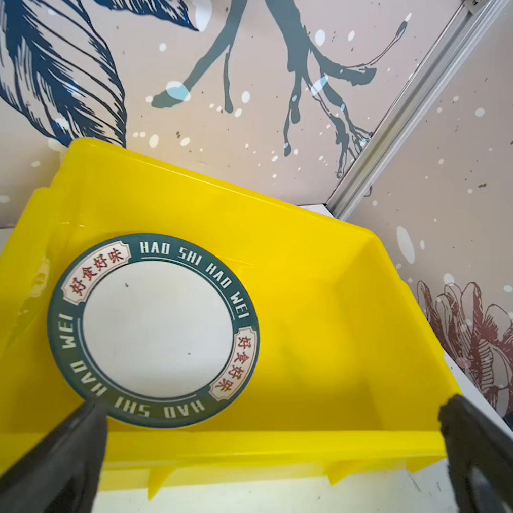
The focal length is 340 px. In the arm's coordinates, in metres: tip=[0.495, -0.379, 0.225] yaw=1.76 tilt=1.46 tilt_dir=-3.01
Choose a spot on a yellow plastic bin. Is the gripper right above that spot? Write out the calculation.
Yellow plastic bin: at (315, 446)
Where the gripper would land: below the picture
Offset right in the picture ≈ 0.086 m
Offset up in the picture ≈ 0.051 m
Picture right, in the arm's axes = (cos(yaw), sin(yaw)) = (cos(1.76), sin(1.76)) = (-0.188, 0.982)
Picture up, in the arm's axes = (-sin(yaw), cos(yaw)) = (-0.982, -0.188)
Move = offset right · picture right + offset up · picture up = 0.086 · (-0.188, 0.982) + 0.051 · (-0.982, -0.188) = (-0.066, 0.075) m
New position = tip + move = (0.495, -0.379) + (-0.066, 0.075) = (0.429, -0.304) m
Distance to move = √((-0.066)² + 0.075²) = 0.100 m
Lined up (within 0.02 m)? 0.100 ≥ 0.02, so no
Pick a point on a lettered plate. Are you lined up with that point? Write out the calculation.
Lettered plate: at (152, 335)
Where the gripper would land: below the picture
Offset right in the picture ≈ -0.021 m
Offset up in the picture ≈ 0.145 m
Picture right, in the arm's axes = (cos(yaw), sin(yaw)) = (cos(1.76), sin(1.76)) = (-0.188, 0.982)
Picture up, in the arm's axes = (-sin(yaw), cos(yaw)) = (-0.982, -0.188)
Move = offset right · picture right + offset up · picture up = -0.021 · (-0.188, 0.982) + 0.145 · (-0.982, -0.188) = (-0.138, -0.048) m
New position = tip + move = (0.495, -0.379) + (-0.138, -0.048) = (0.357, -0.427) m
Distance to move = √((-0.138)² + (-0.048)²) = 0.146 m
Lined up (within 0.02 m)? 0.146 ≥ 0.02, so no
